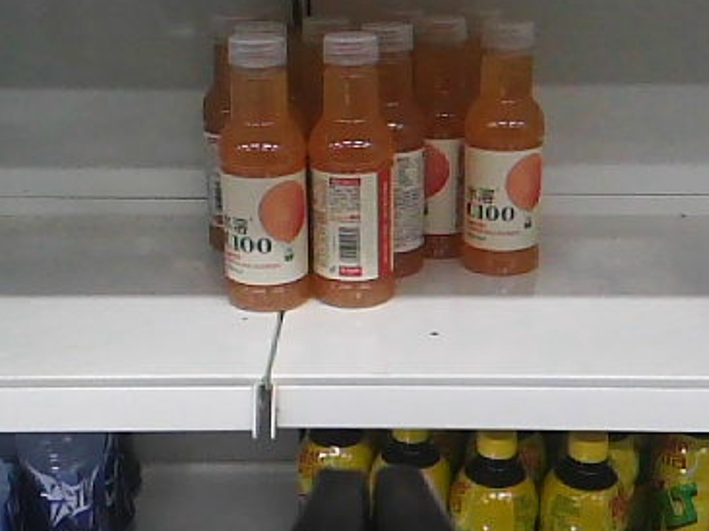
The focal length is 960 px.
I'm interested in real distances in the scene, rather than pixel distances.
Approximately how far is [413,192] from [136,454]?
473mm

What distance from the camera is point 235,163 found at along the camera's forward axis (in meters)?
0.68

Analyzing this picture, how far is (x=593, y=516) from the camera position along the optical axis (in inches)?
28.13

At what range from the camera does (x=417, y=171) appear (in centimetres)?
75.6

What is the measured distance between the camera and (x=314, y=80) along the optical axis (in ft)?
2.32

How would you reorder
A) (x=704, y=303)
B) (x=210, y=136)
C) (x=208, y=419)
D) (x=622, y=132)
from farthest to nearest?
(x=622, y=132) → (x=210, y=136) → (x=704, y=303) → (x=208, y=419)

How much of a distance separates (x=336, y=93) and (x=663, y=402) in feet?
1.00

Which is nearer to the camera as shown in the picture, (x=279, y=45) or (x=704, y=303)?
(x=279, y=45)

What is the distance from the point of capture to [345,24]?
29.03 inches

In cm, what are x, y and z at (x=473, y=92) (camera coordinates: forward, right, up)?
(77.4, 9.5, 13.9)

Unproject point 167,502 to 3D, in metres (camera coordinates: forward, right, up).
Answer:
(0.986, -0.193, -0.245)

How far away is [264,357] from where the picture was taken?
647 mm

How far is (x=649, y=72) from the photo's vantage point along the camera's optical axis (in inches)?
34.57

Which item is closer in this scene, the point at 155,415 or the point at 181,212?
the point at 155,415

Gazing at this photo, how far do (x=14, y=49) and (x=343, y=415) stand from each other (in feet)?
1.64

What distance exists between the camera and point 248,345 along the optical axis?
0.67 m

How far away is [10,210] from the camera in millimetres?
931

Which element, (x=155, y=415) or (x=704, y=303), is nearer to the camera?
(x=155, y=415)

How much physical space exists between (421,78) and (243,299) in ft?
0.75

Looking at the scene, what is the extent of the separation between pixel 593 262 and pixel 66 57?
50.5 cm

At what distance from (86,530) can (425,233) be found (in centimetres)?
39.1

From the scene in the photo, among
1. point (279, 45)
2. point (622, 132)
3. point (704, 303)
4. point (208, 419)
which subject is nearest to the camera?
point (208, 419)

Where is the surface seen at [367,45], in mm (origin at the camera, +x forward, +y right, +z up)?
(671, 9, 152)
